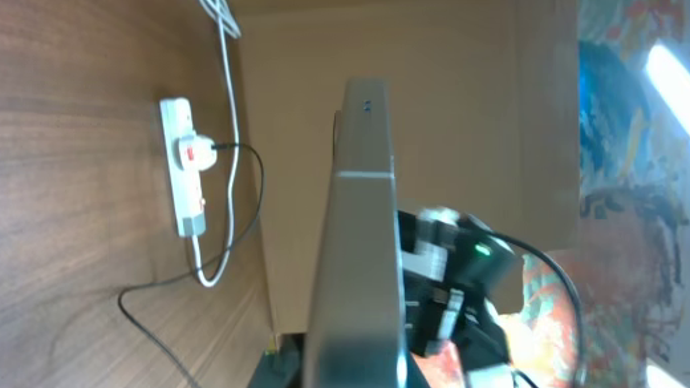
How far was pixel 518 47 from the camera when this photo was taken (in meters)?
0.964

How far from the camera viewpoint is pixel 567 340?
2642mm

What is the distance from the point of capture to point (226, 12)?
34.83 inches

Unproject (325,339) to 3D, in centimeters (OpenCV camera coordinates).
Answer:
(-0.3, 2.1, 6.2)

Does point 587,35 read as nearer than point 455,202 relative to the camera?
No

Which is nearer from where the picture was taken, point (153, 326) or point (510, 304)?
point (153, 326)

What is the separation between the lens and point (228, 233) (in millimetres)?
846

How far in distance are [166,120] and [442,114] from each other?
0.615 m

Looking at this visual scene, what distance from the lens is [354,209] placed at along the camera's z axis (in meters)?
0.082

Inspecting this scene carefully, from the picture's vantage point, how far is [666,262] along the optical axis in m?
2.494

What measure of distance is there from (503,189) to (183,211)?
2.375ft

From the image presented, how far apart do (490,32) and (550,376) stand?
8.307 feet

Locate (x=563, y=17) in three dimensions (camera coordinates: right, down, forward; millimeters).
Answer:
(489, -393, 945)

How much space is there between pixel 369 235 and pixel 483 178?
99.6 centimetres

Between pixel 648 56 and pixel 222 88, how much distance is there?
97.50 inches

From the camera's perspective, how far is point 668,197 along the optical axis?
2439 millimetres

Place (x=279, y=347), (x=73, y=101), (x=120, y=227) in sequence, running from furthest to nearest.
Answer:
(x=279, y=347) → (x=120, y=227) → (x=73, y=101)

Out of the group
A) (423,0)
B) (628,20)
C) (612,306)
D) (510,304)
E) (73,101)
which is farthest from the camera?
(612,306)

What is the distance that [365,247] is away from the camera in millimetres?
74

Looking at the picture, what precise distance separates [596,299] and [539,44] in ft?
7.250

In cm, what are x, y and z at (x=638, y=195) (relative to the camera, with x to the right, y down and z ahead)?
(174.4, 1.2, 246.1)

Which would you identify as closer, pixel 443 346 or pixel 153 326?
pixel 443 346

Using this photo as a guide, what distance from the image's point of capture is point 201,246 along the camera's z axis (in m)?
0.718
